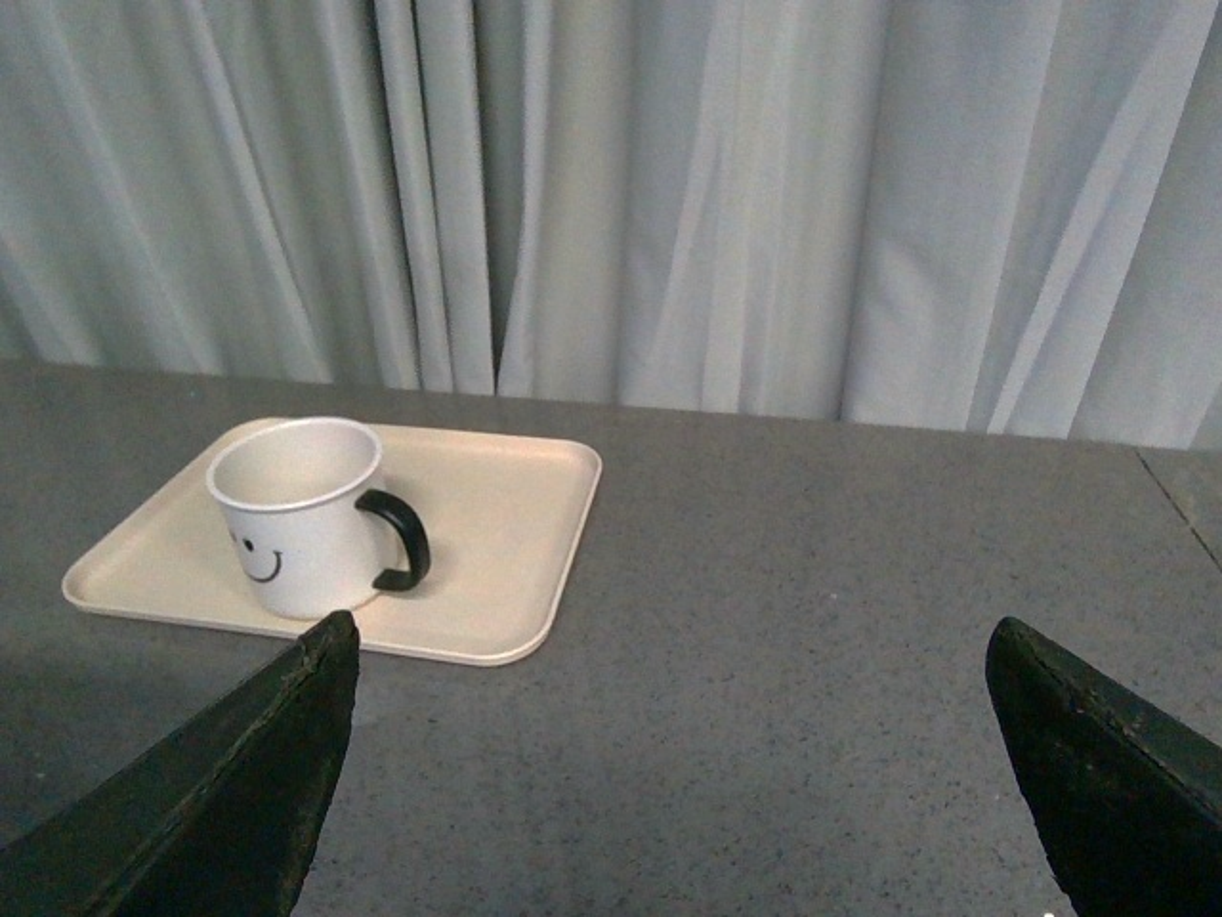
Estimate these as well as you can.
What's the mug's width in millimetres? approximately 89 millimetres
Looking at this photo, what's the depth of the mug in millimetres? approximately 397 millimetres
